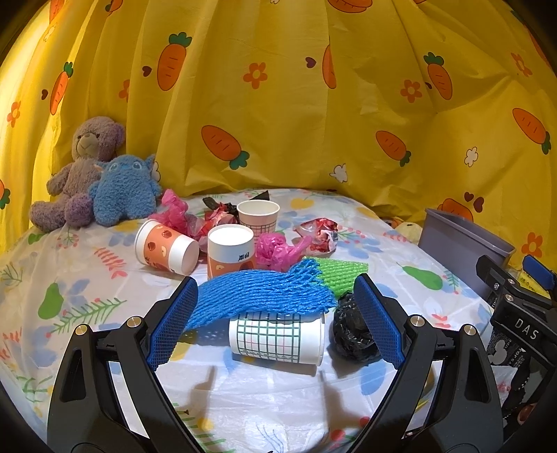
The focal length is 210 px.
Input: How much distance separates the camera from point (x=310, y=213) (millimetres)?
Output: 515mm
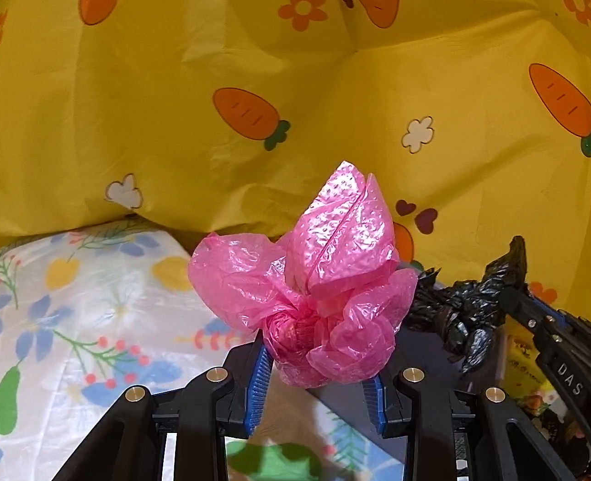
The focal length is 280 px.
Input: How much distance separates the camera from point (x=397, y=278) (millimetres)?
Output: 73mm
